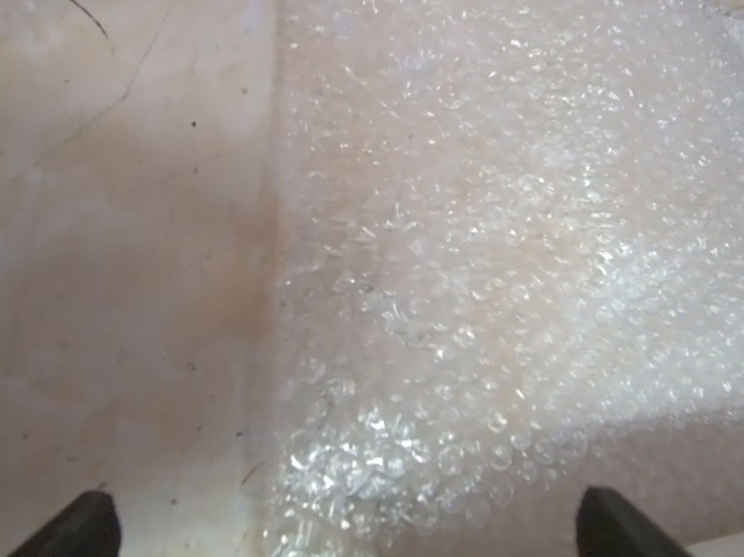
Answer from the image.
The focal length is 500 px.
how far from the bubble wrap sheet @ (546,319) are the gripper tips right now
(Unit: cm) Round it. Leave out the unit.
=> 12
